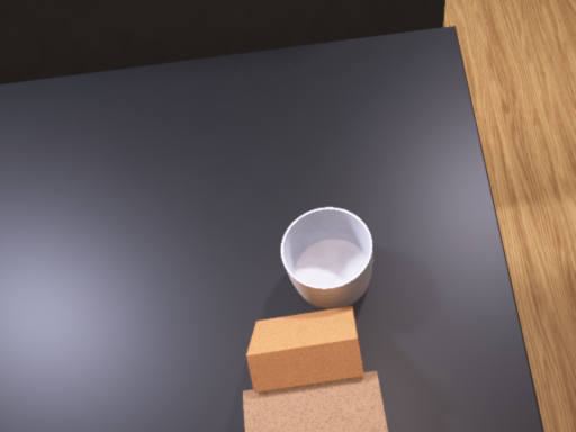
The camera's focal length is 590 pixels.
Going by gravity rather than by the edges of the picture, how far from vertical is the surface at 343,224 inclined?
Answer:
3 deg.
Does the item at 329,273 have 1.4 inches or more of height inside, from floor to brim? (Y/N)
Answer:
Y.
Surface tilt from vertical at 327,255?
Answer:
90 deg.
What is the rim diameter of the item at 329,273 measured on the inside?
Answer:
3.6 inches.
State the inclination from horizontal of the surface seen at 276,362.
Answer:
42 deg.
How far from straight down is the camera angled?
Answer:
33 deg.
